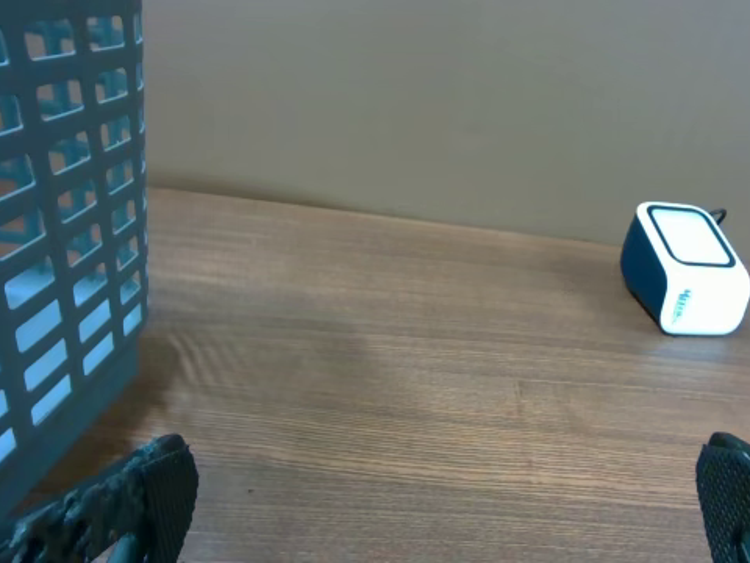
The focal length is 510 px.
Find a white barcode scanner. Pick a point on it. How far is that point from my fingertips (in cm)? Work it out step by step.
Where the fingertips would meet: at (444, 463), depth ≈ 9.5 cm
White barcode scanner: at (686, 276), depth ≈ 45.6 cm
Forward = object depth - fingertip depth = 45.6 - 9.5 = 36.1 cm
Right of the fingertips ≈ 21.4 cm
Down from the fingertips ≈ -4.0 cm
Distance = sqrt(forward^2 + right^2 + down^2) = sqrt(36.1^2 + 21.4^2 + (-4.0)^2) = 42.2 cm
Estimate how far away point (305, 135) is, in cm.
58.0
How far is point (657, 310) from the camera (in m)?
0.478
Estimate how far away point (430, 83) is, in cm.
55.0
